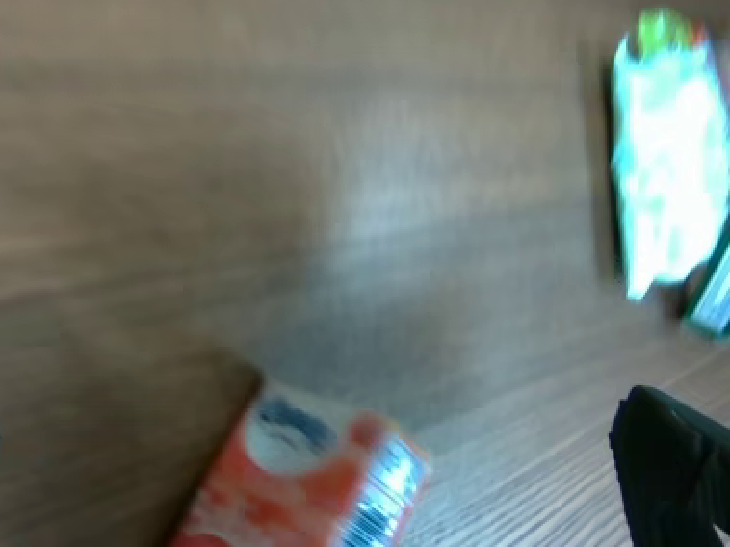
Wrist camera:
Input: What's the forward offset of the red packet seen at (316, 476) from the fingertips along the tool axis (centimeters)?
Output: about 4.4 cm
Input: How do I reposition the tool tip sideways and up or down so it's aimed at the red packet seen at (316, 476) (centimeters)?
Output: 0.3 cm to the right; 6.4 cm down
